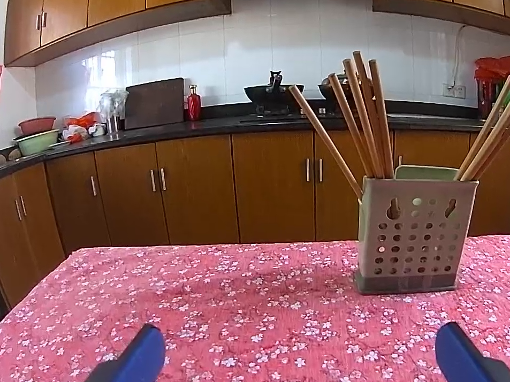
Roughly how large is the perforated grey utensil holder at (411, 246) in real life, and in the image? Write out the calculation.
Physical span ≈ 15.6 cm
Edges: (411, 292), (421, 166)
Apparent span = √((421 - 411)² + (292 - 166)²) = 126 px
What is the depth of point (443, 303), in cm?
36.2
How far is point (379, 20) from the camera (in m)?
1.722
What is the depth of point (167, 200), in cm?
156.0
